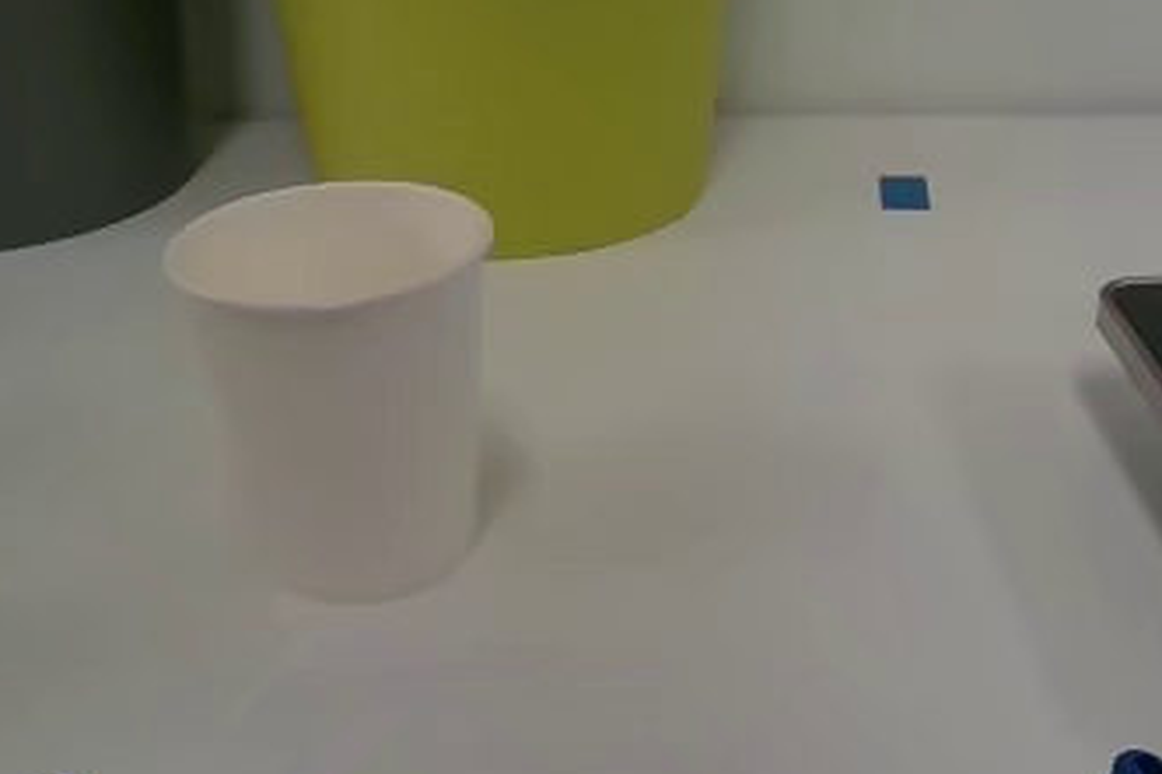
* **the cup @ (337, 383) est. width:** 6cm.
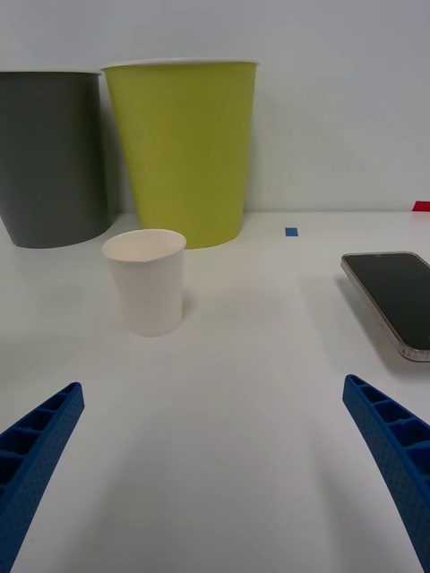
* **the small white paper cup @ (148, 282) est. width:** 6cm.
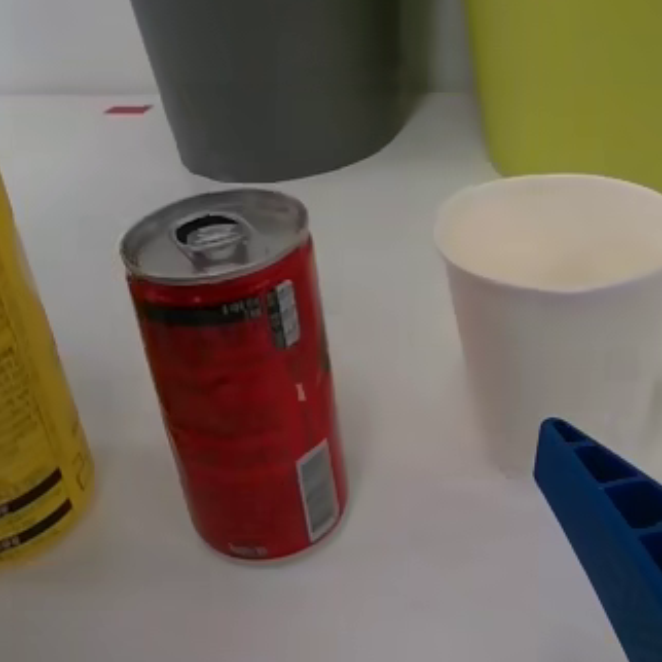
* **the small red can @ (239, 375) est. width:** 5cm.
